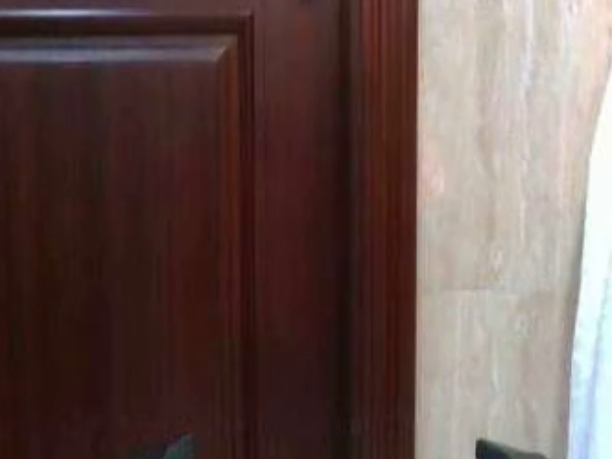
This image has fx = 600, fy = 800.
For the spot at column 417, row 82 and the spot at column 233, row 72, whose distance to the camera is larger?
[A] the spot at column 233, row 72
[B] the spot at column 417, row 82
[A]
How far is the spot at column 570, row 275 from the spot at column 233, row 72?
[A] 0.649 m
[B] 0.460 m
[B]
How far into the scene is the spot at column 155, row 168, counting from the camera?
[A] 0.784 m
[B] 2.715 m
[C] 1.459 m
[A]
